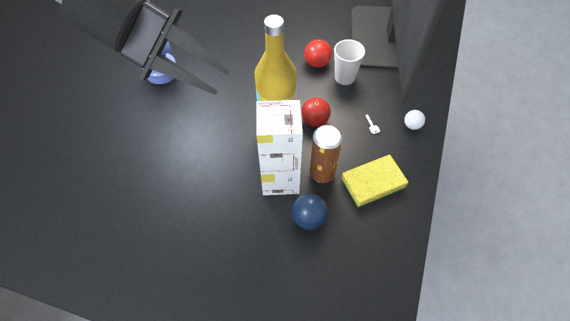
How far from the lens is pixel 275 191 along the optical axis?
0.815 metres

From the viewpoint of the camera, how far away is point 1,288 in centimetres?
155.4

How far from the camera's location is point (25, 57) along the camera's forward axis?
103.1cm

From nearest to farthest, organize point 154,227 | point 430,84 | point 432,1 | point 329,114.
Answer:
1. point 432,1
2. point 154,227
3. point 329,114
4. point 430,84

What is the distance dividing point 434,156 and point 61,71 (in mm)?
892

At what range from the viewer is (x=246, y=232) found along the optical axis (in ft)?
2.582

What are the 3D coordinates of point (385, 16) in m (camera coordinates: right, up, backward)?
(0.263, 0.377, -1.089)

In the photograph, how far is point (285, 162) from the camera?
72.4 cm

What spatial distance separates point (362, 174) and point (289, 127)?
0.235 meters

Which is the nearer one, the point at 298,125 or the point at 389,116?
the point at 298,125

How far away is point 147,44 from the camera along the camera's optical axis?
20.33 inches

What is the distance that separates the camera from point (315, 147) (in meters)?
0.745

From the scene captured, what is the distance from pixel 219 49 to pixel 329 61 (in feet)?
0.915

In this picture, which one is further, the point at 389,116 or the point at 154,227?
the point at 389,116

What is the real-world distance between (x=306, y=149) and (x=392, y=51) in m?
0.355

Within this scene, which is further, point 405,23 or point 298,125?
point 405,23

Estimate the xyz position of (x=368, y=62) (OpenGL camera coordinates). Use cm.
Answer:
(20.3, 23.6, -100.3)

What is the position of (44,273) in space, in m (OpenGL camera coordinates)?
(-0.433, -0.204, -0.747)

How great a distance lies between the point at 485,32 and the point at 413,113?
172.1 cm

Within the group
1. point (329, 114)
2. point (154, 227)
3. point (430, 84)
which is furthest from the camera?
point (430, 84)

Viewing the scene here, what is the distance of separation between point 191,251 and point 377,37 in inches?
27.17

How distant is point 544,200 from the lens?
1739 millimetres

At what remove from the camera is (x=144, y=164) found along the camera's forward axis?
86.7 centimetres
